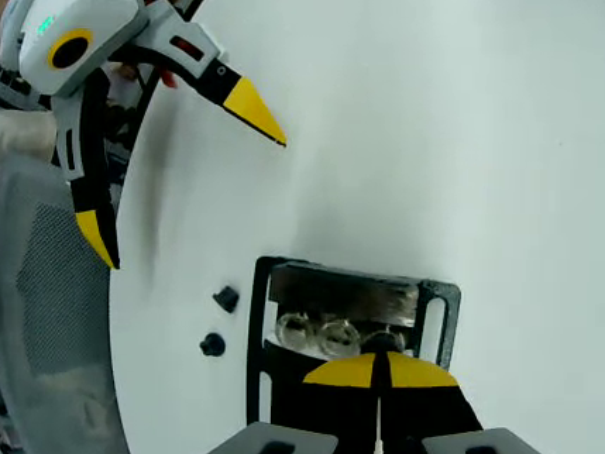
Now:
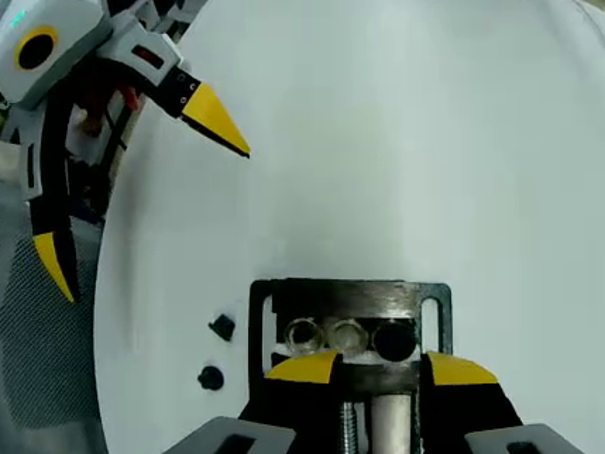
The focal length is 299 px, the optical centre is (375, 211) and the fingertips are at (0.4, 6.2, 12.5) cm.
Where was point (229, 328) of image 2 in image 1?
[233, 300]
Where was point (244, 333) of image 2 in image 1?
[247, 305]
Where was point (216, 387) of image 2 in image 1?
[217, 353]
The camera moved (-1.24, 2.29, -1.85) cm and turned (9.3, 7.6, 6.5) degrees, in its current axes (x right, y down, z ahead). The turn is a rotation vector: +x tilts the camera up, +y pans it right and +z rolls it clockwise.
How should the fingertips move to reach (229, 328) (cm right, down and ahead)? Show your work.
In image 1: (233, 300)
Lens distortion: large, but it mostly cancels out here
Corrected for the turn = (233, 300) rotated by (-9.3, -7.6, -6.5) degrees = (184, 387)
Disparity in y = 387 − 328 = 59 px
Pixels from centre = 387 − 211 = 176 px
Depth = (focal length × move down − pixels from centre × move ahead) ÷ disparity = (299 × 2.29 − 176 × (-1.85)) ÷ 59 = (684.71 − (-325.6)) ÷ 59 = 1010.31 ÷ 59 = 17.1 cm
Right of the camera ≈ -9.6 cm
Down from the camera ≈ 7.8 cm
Offset = (right, down, depth) − fingertips = (-9.6, 7.8, 17.1) − (0.4, 6.2, 12.5) = (-10.0, 1.6, 4.6) cm
Between the fingers? no
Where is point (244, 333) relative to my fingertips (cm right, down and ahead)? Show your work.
In image 1: (247, 305)
Lens distortion: large, but it mostly cancels out here
Corrected for the turn = (247, 305) rotated by (-9.3, -7.6, -6.5) degrees = (201, 390)
Disparity in y = 390 − 333 = 57 px
Pixels from centre = 390 − 211 = 179 px
Depth = (focal length × move down − pixels from centre × move ahead) ÷ disparity = (299 × 2.29 − 179 × (-1.85)) ÷ 57 = (684.71 − (-331.15)) ÷ 57 = 1015.86 ÷ 57 = 17.8 cm
Right of the camera ≈ -8.9 cm
Down from the camera ≈ 8.3 cm
Offset = (right, down, depth) − fingertips = (-8.9, 8.3, 17.8) − (0.4, 6.2, 12.5) = (-9.3, 2.1, 5.3) cm
Between the fingers? no
